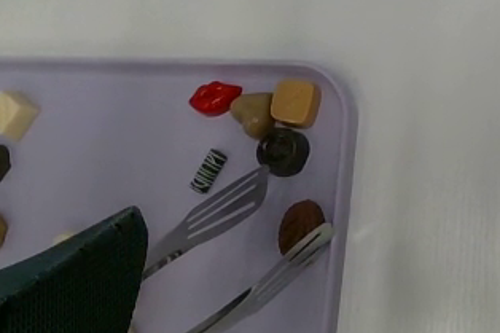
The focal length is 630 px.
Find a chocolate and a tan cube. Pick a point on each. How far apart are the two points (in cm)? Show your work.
Chocolate: at (282, 150), depth ≈ 34.4 cm
Tan cube: at (296, 96), depth ≈ 34.9 cm
Gap across the image ≈ 3.1 cm
Depth gap = 34.9 - 34.4 = 0.5 cm
Distance = √(gap across the image² + depth gap²) = √(3.1² + 0.5²) = 3.1 cm
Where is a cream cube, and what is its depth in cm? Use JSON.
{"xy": [10, 112], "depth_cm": 40.3}
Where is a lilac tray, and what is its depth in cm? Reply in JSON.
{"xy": [115, 142], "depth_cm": 39.3}
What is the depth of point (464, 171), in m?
0.33
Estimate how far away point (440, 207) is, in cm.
32.9
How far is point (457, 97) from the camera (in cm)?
33.6
